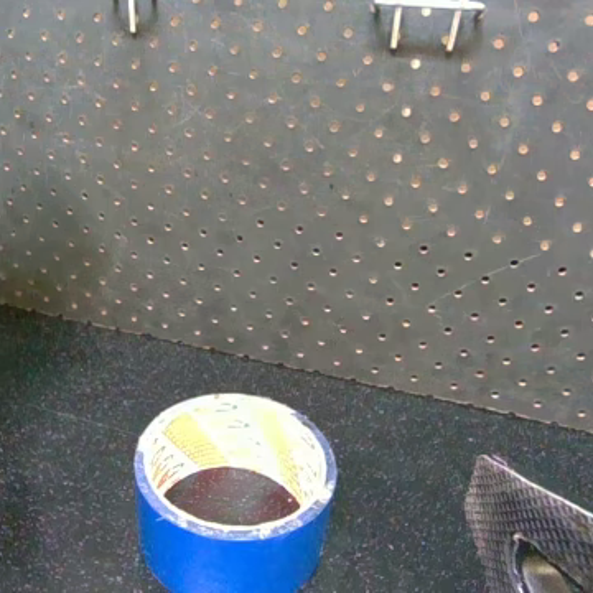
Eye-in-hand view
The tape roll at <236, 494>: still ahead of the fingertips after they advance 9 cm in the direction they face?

yes

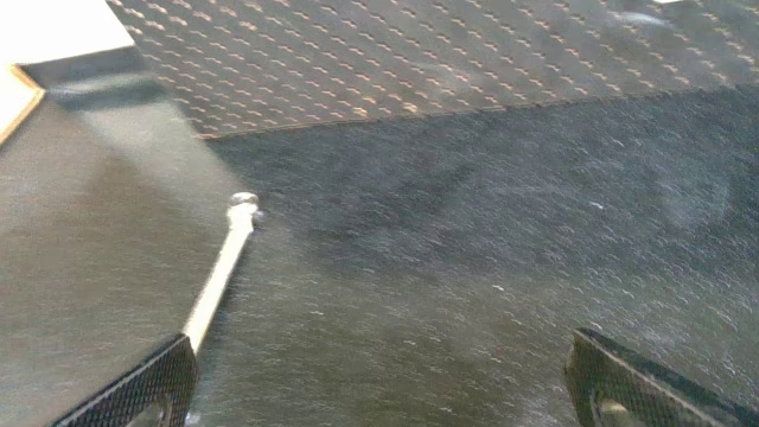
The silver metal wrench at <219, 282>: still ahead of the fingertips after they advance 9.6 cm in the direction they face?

yes

